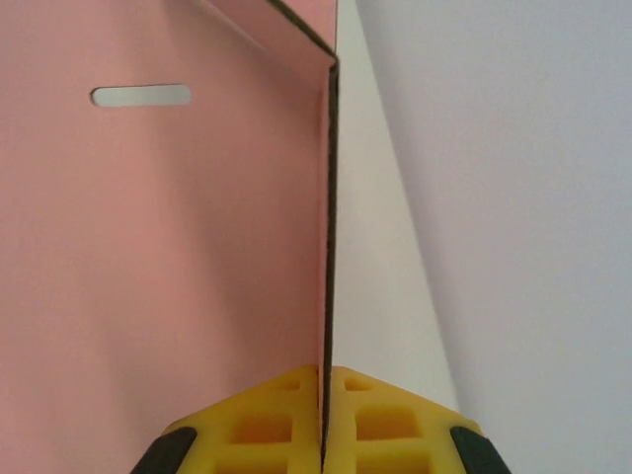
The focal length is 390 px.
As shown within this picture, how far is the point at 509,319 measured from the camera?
39.9 cm

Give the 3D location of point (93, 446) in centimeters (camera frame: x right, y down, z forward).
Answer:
(-6.3, 5.9, 10.8)

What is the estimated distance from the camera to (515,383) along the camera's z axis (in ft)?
1.369

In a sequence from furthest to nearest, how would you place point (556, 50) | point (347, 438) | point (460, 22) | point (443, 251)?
1. point (443, 251)
2. point (460, 22)
3. point (556, 50)
4. point (347, 438)

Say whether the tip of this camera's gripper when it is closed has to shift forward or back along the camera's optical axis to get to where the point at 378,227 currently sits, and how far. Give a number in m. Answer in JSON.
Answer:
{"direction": "forward", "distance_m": 0.280}

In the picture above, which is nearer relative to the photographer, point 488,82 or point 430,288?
point 488,82

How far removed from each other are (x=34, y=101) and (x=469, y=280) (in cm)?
40.6

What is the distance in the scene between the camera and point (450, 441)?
0.197 feet

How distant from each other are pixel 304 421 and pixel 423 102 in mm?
379

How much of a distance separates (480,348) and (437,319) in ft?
0.181

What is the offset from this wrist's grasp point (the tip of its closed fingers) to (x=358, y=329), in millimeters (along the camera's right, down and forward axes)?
(35, 46, 247)

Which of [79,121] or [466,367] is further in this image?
[466,367]

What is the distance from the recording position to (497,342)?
0.417 meters

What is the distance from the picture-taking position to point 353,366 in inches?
13.06

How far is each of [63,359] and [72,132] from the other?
62 millimetres

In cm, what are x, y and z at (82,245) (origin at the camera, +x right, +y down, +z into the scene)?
(-6.3, 0.2, 10.3)

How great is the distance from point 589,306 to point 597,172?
12.1 cm

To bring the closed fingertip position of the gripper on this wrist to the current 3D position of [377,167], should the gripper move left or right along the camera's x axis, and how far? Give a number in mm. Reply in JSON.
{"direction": "right", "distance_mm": 58}

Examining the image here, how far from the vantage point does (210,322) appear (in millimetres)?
107

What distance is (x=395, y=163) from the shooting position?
0.401 meters

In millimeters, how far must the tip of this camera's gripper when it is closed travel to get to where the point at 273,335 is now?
21

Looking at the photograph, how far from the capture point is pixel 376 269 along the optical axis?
0.366m

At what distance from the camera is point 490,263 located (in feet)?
1.291

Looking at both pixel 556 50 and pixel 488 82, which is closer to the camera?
pixel 556 50

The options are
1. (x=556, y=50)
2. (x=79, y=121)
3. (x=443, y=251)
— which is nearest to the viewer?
(x=79, y=121)

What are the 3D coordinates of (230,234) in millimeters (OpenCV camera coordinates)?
(-24, -1, 105)

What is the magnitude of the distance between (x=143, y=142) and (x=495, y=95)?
1.076ft
